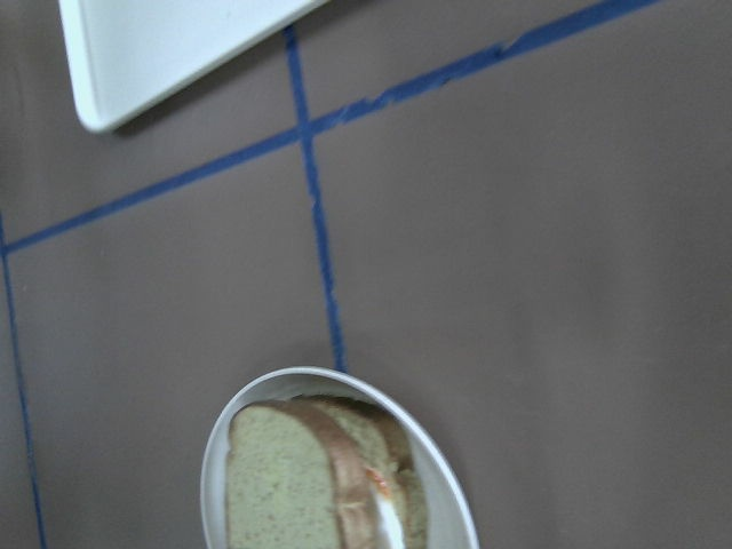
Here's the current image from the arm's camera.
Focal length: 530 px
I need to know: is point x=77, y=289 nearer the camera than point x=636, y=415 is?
no
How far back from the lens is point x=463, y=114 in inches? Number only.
11.2
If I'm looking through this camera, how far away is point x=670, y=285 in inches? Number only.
9.4
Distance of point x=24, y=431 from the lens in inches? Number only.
21.4
